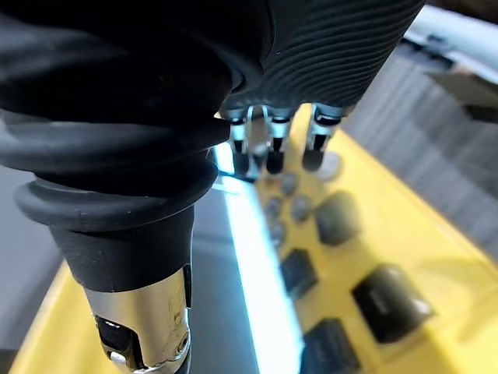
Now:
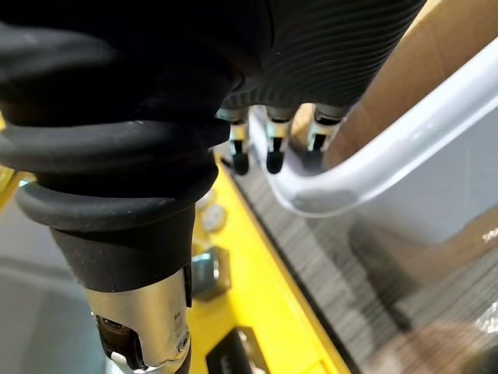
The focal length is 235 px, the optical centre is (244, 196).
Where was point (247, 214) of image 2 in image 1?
[366, 154]
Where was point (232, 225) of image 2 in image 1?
[349, 169]
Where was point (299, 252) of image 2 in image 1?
[437, 187]
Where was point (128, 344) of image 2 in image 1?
on the gripper
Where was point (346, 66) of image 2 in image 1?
on the gripper
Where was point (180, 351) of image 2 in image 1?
on the gripper
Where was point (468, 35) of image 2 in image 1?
out of view
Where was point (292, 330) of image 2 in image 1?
[454, 264]
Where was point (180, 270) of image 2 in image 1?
on the gripper
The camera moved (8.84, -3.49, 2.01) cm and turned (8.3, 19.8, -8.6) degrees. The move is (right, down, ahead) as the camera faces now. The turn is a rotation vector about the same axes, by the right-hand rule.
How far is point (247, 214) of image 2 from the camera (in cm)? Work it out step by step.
Same point in image 1: (366, 154)
Lens distortion: small
Without the rotation = (366, 154) rotated by (-8.3, -19.8, 8.6) degrees = (277, 202)
Shift in x = 277 - 247 = 30 px
Pixels from centre = 277 - 244 = 33 px
Depth = (focal length · move right - pixels from centre · move ahead) / shift = (235 · 8.84 - 33 · 2.01) / 30 = (2077.4 - 66.33) / 30 = 2011.07 / 30 = 67.0 cm
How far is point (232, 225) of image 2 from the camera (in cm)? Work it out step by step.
Same point in image 1: (349, 169)
Lens distortion: small
Without the rotation = (349, 169) rotated by (-8.3, -19.8, 8.6) degrees = (262, 213)
Shift in x = 262 - 232 = 30 px
Pixels from centre = 262 - 244 = 18 px
Depth = (focal length · move right - pixels from centre · move ahead) / shift = (235 · 8.84 - 18 · 2.01) / 30 = (2077.4 - 36.18) / 30 = 2041.22 / 30 = 68.0 cm
